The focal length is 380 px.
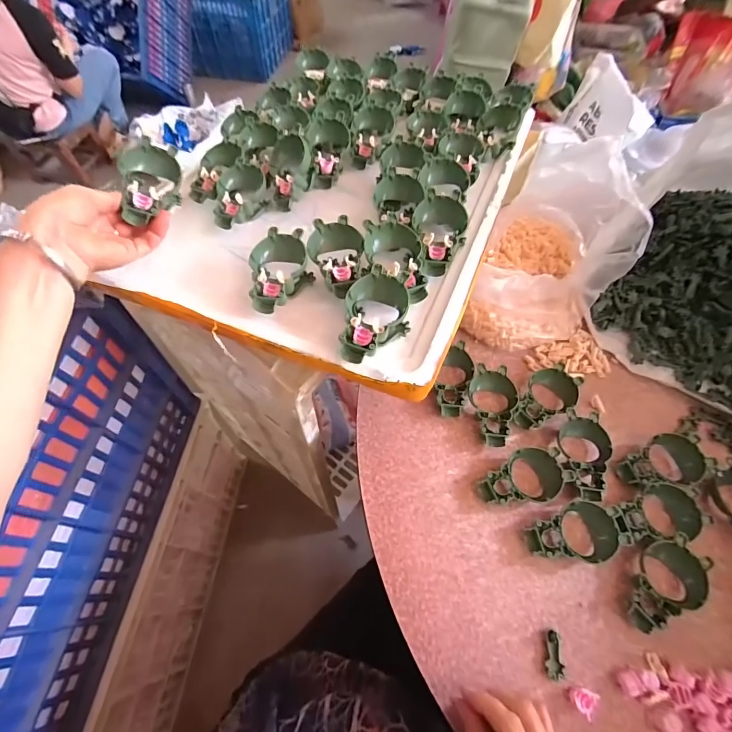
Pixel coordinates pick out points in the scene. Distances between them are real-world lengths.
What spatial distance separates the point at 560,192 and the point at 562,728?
605mm

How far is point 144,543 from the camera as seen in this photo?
68.9 centimetres

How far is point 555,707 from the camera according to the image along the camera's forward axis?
0.346 meters

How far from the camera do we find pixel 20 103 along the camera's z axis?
1.551 metres

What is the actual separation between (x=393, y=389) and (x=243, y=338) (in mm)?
160

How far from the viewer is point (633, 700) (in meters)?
0.352

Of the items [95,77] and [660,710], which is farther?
[95,77]

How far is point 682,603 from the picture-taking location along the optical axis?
38.6 cm

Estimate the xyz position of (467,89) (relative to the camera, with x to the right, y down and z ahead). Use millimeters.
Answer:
(155, -419, 574)

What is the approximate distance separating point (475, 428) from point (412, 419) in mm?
79

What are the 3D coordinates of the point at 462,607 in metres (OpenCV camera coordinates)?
(0.097, 0.242, 0.380)

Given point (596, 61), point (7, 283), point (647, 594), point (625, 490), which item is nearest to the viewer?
point (7, 283)

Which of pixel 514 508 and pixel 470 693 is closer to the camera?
pixel 470 693

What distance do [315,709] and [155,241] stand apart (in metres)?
0.517

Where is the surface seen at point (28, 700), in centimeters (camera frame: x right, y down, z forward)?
(-41.4, 41.0, 46.4)

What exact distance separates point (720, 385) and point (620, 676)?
0.410 metres

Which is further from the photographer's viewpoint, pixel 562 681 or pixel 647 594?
pixel 647 594

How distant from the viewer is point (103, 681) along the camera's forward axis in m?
0.593

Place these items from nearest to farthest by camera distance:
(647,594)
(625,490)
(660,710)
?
1. (660,710)
2. (647,594)
3. (625,490)

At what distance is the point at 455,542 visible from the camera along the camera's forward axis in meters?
0.411

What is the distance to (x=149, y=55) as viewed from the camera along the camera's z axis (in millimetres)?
2048

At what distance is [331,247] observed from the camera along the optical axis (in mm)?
419

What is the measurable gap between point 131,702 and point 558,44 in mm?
2600
